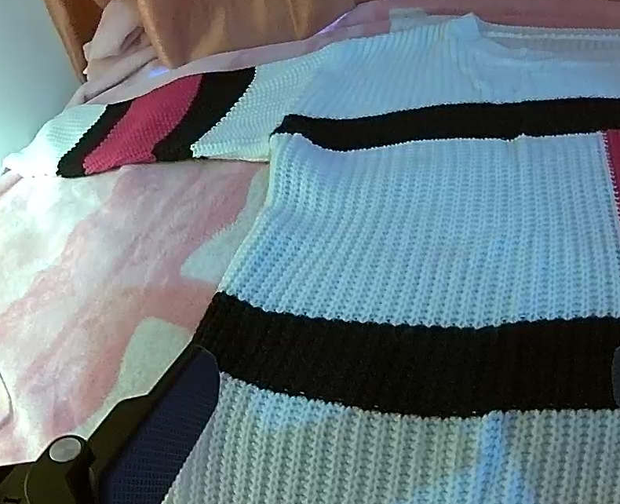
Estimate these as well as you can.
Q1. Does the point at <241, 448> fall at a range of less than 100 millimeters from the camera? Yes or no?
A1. No

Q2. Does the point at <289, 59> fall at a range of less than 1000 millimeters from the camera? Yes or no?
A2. Yes

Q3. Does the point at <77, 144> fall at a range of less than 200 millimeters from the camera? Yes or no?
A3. No

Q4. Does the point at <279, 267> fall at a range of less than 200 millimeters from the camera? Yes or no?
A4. No

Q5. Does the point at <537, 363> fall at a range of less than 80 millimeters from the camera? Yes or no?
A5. No

